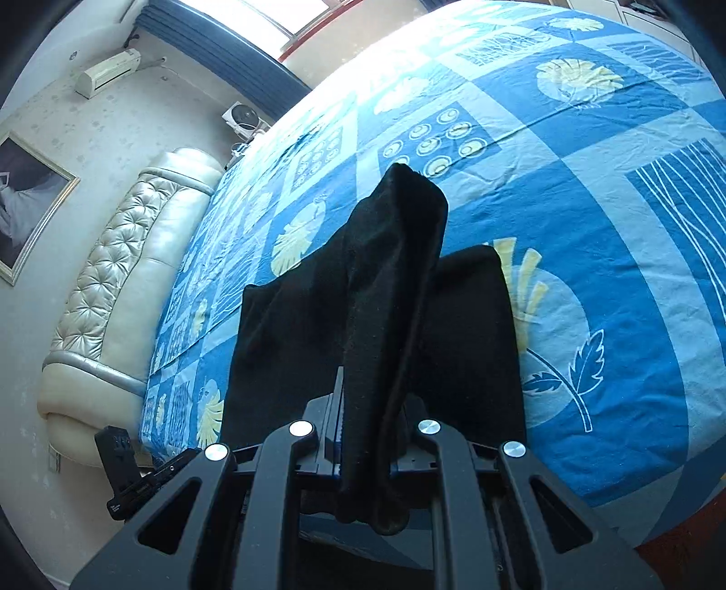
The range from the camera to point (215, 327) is 501mm.
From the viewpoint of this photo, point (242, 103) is 2052mm away.
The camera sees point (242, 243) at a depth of 611mm.
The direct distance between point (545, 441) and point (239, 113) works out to 3003mm.
